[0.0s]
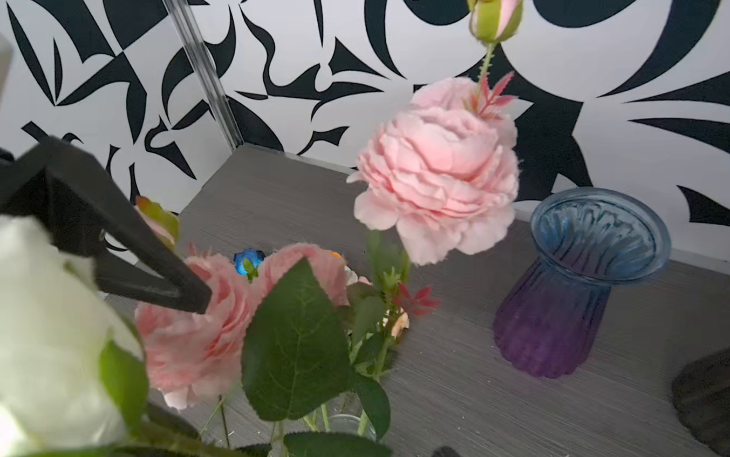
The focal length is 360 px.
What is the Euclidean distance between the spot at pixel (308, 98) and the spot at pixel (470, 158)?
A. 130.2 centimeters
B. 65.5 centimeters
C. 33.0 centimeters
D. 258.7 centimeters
B
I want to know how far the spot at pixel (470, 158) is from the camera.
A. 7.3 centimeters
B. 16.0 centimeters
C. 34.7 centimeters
B
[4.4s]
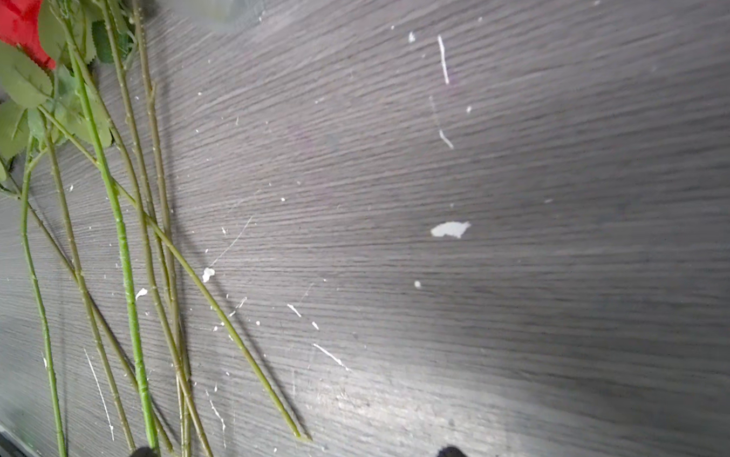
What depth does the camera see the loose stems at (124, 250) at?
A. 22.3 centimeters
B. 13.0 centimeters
A
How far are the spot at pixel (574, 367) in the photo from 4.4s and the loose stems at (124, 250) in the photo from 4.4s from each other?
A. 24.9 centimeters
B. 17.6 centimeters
A
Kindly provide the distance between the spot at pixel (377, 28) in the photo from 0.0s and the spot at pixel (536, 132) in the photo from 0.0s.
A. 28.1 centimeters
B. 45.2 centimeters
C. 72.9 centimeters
A
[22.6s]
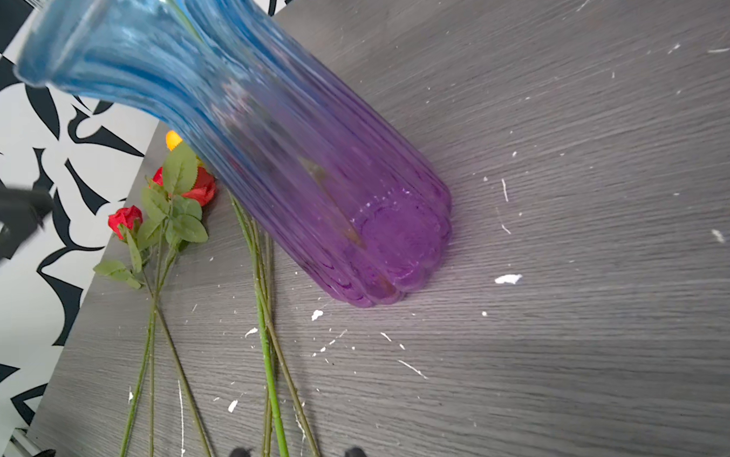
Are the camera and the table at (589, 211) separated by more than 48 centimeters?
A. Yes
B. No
B
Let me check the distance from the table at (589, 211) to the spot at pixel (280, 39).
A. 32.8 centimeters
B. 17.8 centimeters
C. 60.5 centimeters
B
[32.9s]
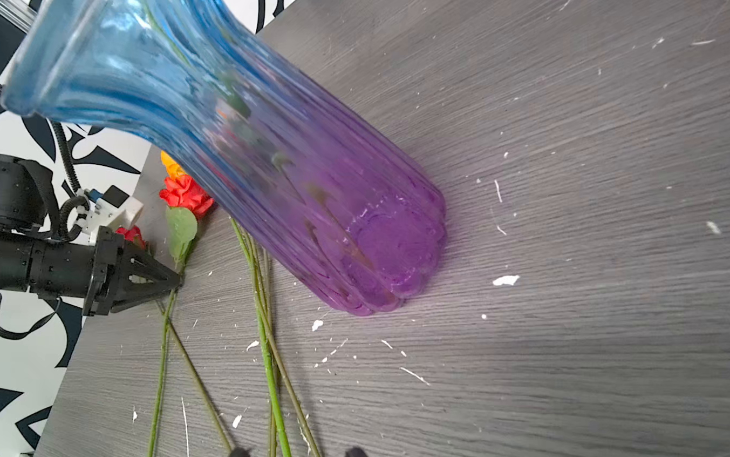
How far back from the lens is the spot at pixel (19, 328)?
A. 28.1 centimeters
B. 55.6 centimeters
B
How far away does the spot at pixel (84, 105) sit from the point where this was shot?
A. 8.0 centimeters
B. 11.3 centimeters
B
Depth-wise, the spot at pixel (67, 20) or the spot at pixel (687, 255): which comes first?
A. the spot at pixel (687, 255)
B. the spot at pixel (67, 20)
B
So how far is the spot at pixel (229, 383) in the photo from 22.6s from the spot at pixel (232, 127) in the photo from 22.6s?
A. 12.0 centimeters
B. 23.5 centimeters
B
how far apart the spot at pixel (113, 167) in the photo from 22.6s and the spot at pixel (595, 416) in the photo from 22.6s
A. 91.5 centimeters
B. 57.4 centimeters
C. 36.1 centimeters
A
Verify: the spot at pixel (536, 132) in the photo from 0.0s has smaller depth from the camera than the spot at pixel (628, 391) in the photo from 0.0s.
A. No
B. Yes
A
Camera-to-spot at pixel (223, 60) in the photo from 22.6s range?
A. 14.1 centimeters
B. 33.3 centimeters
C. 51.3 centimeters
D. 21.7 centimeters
A
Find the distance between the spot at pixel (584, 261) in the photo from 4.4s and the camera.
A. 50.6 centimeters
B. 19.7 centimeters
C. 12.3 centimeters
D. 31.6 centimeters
C
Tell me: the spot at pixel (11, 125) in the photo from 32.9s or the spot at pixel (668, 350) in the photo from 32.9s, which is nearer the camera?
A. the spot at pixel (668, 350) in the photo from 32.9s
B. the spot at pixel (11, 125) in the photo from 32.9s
A
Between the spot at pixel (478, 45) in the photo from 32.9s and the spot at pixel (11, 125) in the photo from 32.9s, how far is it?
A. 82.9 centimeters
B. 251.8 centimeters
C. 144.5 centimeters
A
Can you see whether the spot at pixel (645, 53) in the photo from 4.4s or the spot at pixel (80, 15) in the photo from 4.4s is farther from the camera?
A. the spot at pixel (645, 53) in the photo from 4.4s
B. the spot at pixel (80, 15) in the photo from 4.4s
B
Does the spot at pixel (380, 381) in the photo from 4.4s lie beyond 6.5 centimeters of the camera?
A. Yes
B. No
A
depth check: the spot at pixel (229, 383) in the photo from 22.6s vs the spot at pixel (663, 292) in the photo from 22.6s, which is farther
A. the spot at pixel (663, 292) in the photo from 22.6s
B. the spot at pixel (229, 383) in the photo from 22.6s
B
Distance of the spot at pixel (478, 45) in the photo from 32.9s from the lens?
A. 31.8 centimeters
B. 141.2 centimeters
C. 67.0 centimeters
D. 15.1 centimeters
A
